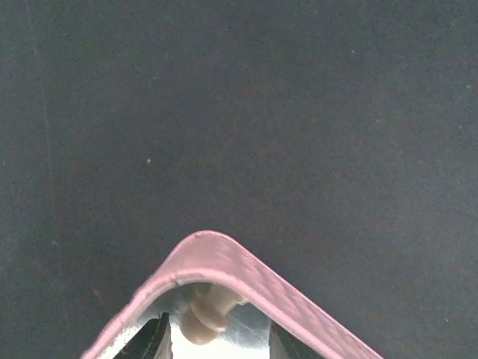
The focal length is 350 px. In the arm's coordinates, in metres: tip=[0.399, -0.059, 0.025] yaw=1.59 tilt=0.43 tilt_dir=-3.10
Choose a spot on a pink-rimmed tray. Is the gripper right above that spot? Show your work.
Pink-rimmed tray: at (209, 256)
Where the gripper would land: (221, 324)
Gap right in the image ≈ -0.004 m
Gap up in the image ≈ 0.022 m
Image right, in the arm's axes = (cos(yaw), sin(yaw)) = (cos(1.59), sin(1.59)) = (-0.019, 1.000)
Image up, in the arm's axes = (-sin(yaw), cos(yaw)) = (-1.000, -0.019)
Move = gap right * image right + gap up * image up = -0.004 * (-0.019, 1.000) + 0.022 * (-1.000, -0.019) = (-0.022, -0.004) m
Target = tip + move = (0.399, -0.059) + (-0.022, -0.004) = (0.377, -0.063) m
Length of the move = sqrt((-0.022)^2 + (-0.004)^2) = 0.022 m
Lined up (within 0.02 m)? 0.022 >= 0.02, so no
